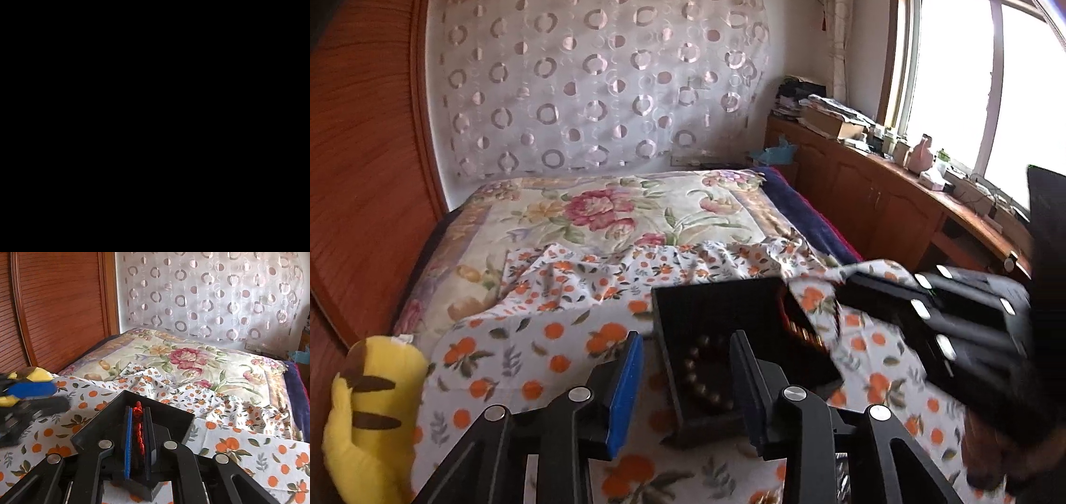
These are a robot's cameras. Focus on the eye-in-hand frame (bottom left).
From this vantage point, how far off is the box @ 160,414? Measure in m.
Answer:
About 0.26 meters.
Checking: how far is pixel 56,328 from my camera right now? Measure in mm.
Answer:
About 849 millimeters.
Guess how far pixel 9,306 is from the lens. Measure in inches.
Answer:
About 21 inches.
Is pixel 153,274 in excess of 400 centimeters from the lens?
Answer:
No.
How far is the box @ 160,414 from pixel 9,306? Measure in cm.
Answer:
About 89 centimeters.
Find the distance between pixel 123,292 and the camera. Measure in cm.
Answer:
About 205 centimeters.
